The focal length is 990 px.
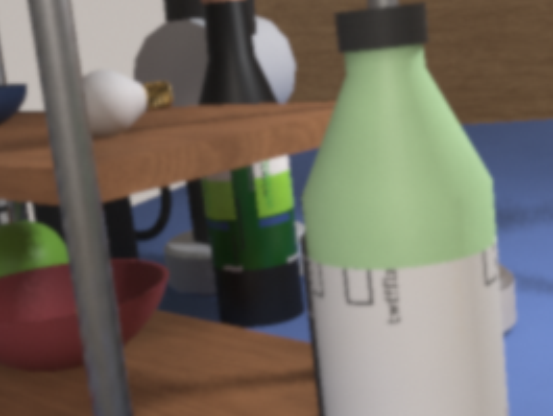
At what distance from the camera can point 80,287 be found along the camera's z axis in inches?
14.39

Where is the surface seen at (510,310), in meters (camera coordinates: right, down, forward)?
(0.139, 0.061, 0.586)

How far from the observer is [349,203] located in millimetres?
311

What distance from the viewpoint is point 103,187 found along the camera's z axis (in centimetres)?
37.3

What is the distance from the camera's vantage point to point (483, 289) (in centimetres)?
32.0

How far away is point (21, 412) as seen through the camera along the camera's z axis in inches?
20.15

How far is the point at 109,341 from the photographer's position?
37.0 centimetres

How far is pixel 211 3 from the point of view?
63.6 centimetres

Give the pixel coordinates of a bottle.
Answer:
[247, 193]

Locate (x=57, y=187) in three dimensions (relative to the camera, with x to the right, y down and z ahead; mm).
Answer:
(-81, -8, 362)

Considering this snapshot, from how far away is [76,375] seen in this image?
22.07 inches

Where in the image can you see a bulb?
(122, 101)
